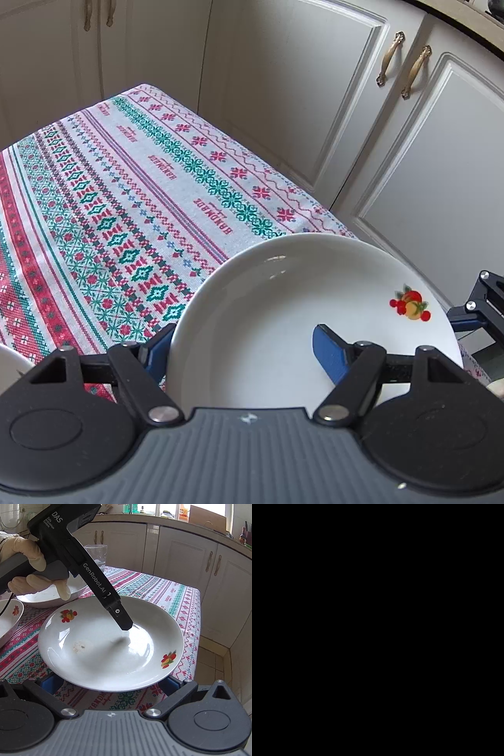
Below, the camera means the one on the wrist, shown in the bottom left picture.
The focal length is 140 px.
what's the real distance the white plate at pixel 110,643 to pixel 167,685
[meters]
That's roughly 0.092 meters.
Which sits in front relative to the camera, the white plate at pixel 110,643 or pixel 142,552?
The white plate at pixel 110,643 is in front.
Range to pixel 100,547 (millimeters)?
The camera is 409 millimeters from pixel 100,547.
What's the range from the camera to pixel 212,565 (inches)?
Estimated at 28.5 inches.
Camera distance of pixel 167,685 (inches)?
It's 4.4 inches away.
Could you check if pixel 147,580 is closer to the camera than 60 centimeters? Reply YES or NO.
YES
